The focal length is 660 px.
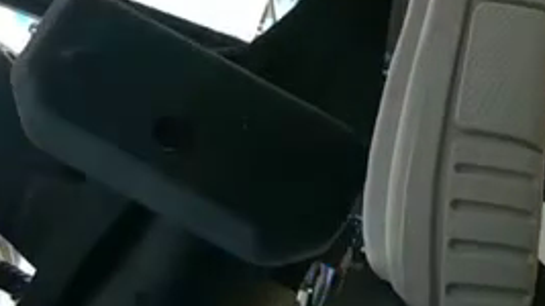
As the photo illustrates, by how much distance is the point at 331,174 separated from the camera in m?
0.111

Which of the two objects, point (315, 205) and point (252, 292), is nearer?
point (315, 205)

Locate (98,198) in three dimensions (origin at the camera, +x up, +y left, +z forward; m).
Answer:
(-0.012, 0.045, 0.187)

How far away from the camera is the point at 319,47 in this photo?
18.3cm

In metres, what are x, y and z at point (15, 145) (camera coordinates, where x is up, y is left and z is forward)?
(0.002, 0.070, 0.197)

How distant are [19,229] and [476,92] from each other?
0.482 feet

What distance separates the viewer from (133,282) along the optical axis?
17.4cm

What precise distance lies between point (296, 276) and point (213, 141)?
0.239 ft

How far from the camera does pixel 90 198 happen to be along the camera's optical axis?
0.616 feet

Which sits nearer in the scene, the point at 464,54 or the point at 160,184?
the point at 464,54

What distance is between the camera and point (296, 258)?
0.110 metres

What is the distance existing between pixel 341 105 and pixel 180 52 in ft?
0.241

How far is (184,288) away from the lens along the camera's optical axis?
0.170m

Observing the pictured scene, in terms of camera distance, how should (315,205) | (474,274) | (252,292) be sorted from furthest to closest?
(252,292) > (315,205) > (474,274)

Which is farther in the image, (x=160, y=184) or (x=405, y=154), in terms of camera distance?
(x=160, y=184)

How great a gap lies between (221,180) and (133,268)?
7.5 centimetres

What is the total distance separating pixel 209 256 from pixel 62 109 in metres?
0.068

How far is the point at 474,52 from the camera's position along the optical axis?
81 mm

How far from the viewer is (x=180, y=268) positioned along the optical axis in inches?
6.73

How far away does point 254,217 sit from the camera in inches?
4.30

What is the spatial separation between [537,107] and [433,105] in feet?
0.043

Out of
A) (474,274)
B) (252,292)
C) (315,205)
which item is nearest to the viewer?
(474,274)

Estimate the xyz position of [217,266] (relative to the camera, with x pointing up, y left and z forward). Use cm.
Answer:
(-2.9, 1.3, 17.1)
